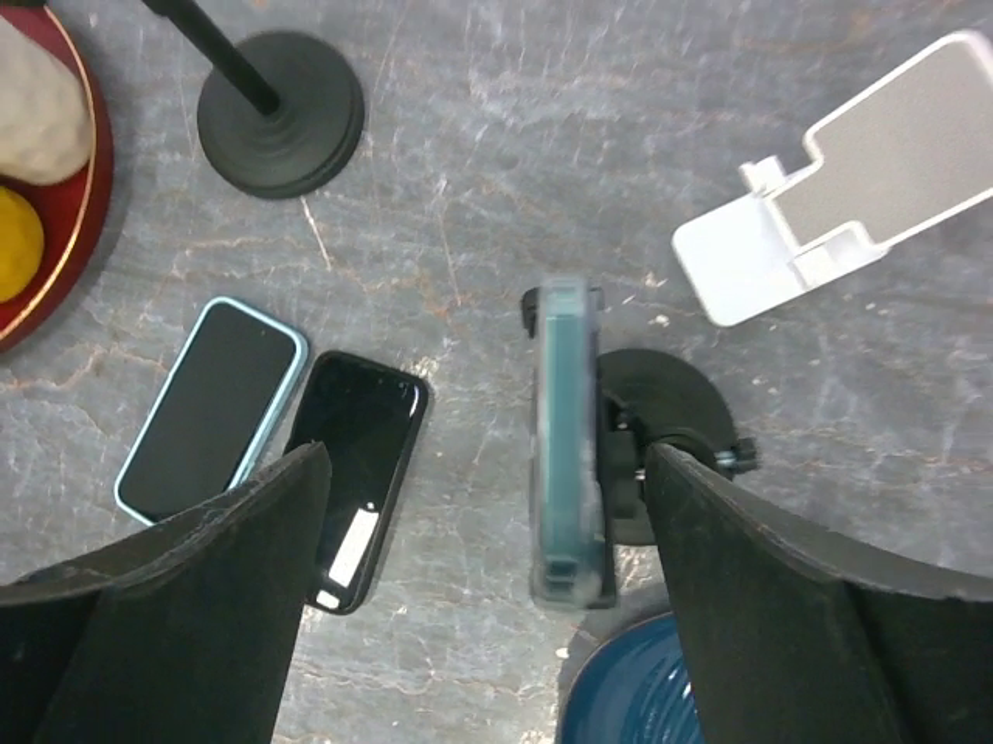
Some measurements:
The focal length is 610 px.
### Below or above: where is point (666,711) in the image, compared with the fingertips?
below

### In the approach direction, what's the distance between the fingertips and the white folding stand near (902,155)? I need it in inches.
6.0

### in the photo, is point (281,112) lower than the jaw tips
no

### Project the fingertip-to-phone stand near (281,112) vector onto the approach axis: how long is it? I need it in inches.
11.6

